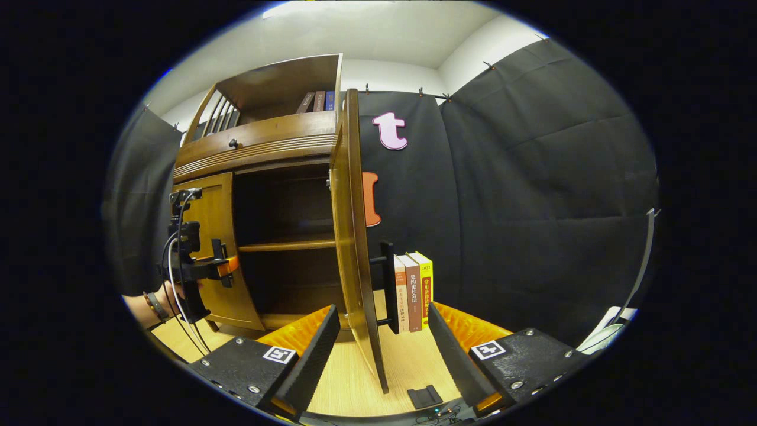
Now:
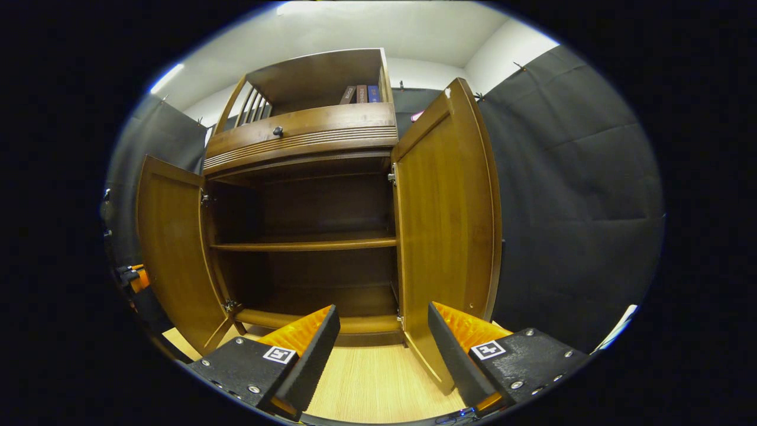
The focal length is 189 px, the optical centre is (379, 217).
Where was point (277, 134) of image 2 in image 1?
[232, 145]
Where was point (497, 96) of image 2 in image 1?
[463, 96]
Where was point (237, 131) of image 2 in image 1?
[202, 141]
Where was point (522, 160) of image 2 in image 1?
[484, 161]
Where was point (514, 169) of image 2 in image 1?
[476, 170]
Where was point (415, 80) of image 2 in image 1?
[385, 82]
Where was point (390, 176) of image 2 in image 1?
[327, 182]
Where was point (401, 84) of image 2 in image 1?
[367, 87]
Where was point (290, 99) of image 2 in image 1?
[256, 106]
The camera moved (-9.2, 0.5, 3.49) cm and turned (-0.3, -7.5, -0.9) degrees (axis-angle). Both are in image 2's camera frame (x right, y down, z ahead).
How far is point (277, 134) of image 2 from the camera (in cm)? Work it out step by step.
Same point in image 1: (232, 145)
Lens distortion: too large to triangulate
Depth ≈ 39.5 cm
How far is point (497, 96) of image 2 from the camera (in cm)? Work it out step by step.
Same point in image 1: (463, 96)
Lens distortion: too large to triangulate
Depth ≈ 88.8 cm
